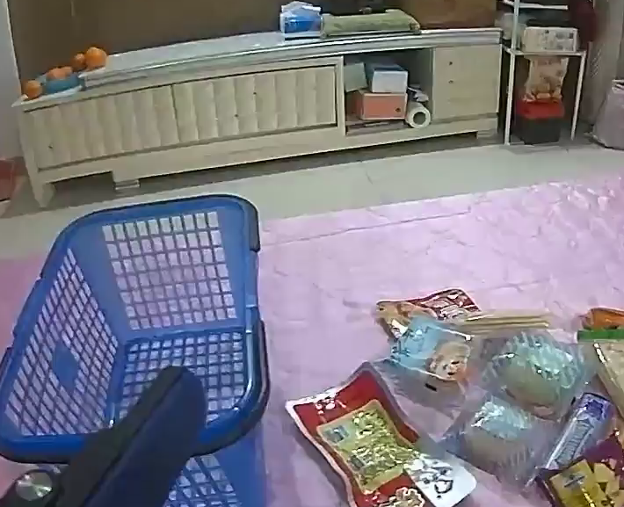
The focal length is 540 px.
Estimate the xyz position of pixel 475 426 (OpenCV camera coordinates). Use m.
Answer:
(0.109, 0.122, 0.350)

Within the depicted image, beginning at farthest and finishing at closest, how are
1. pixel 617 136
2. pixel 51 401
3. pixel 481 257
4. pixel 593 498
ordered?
pixel 617 136 → pixel 481 257 → pixel 51 401 → pixel 593 498

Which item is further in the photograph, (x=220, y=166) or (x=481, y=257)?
(x=220, y=166)

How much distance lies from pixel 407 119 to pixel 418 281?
4.457 ft

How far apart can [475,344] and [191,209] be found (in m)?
0.26

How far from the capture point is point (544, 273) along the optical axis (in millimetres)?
526

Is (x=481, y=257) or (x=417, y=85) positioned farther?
(x=417, y=85)

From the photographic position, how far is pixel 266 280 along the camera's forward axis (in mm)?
566

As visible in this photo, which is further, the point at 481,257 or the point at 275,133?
the point at 275,133

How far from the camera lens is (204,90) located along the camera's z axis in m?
1.62

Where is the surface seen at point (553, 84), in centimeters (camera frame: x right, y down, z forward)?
(85.4, -60.8, 172.9)

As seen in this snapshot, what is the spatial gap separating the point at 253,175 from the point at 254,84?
11.60 inches

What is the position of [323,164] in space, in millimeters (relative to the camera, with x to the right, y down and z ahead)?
(37, -293, 1780)

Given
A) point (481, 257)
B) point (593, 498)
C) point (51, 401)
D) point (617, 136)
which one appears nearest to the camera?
point (593, 498)

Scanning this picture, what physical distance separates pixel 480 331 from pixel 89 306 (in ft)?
1.07

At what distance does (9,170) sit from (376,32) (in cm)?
150.9

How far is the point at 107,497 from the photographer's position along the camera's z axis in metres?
0.08

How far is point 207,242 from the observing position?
1.545ft

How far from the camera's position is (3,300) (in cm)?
57.5

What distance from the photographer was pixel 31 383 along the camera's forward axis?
31.2 cm

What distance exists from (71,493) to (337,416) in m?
0.32

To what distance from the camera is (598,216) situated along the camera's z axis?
602 millimetres

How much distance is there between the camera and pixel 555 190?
0.67m
